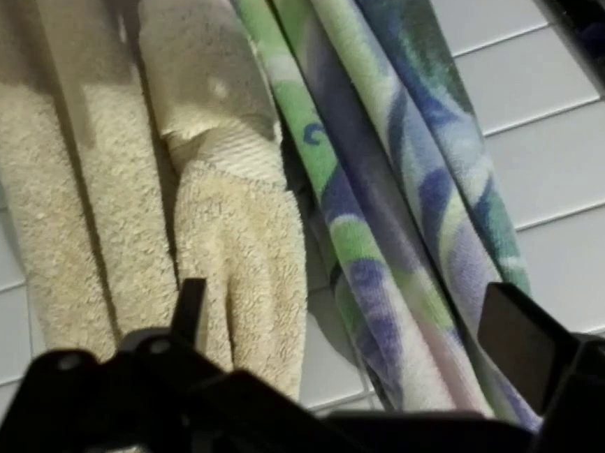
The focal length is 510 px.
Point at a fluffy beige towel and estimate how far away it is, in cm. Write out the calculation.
Pixel: (238, 224)
Endpoints: (177, 202), (285, 184)
Apparent size = sqrt((285 - 177)^2 + (202 - 184)^2) = 109 px
True size ≈ 5.6 cm
Distance from the camera = focal length * true size / apparent size = 510 * 5.6 / 109 = 26.2 cm
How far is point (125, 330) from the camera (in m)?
0.238
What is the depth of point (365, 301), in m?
0.242
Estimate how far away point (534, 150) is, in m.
0.355
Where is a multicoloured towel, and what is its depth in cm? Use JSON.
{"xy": [455, 247], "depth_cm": 22.0}
